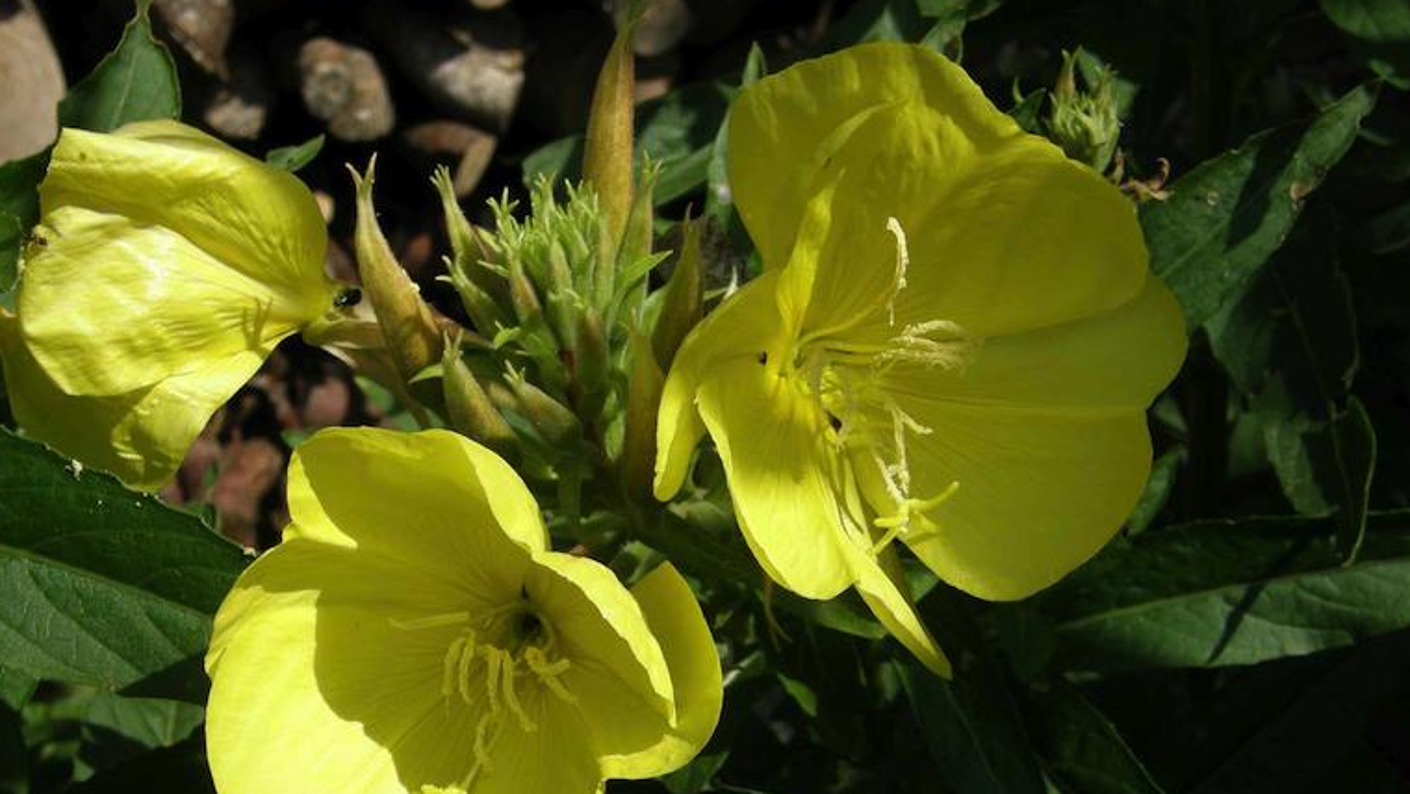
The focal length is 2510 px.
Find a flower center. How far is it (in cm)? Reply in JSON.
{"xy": [880, 390], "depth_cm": 31.1}
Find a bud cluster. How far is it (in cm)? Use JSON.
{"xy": [546, 312], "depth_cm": 29.7}
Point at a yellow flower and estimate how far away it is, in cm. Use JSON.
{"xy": [919, 344], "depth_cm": 31.1}
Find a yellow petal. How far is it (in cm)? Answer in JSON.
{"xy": [334, 739], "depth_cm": 29.7}
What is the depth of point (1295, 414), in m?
0.40
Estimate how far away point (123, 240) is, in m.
0.30
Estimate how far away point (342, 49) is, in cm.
57.8
